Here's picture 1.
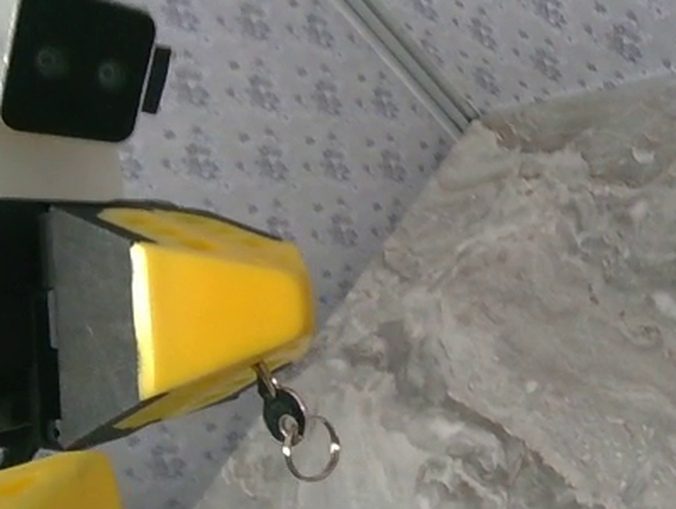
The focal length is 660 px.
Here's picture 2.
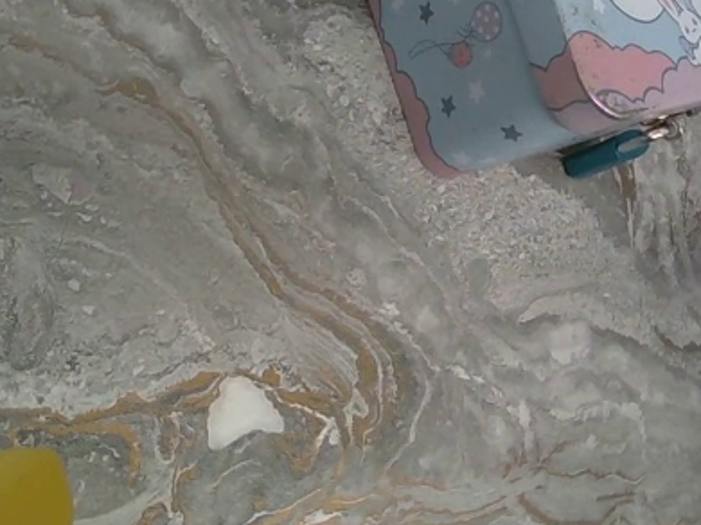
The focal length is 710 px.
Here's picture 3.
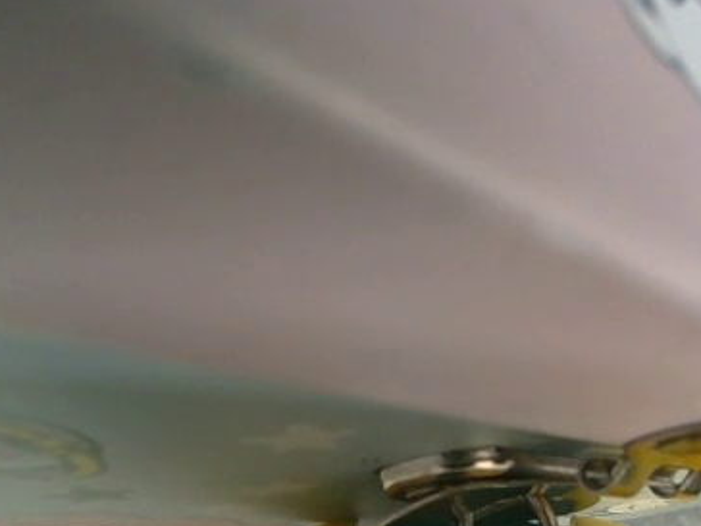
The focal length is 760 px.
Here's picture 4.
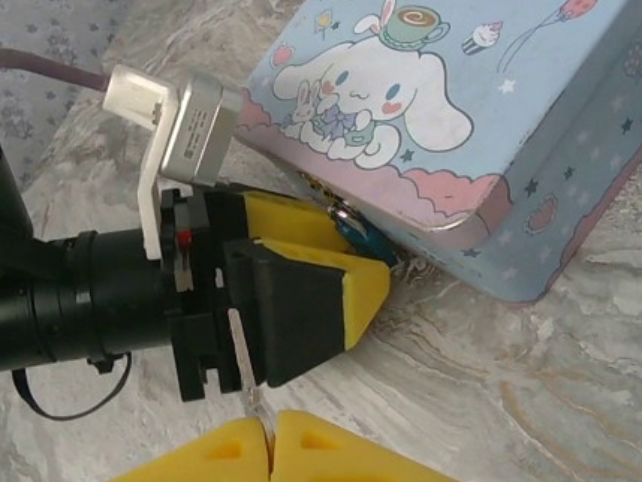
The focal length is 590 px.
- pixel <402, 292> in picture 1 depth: 71.3 cm
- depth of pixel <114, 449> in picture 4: 35.6 cm
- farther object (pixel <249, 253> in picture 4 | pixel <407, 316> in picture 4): pixel <407, 316> in picture 4
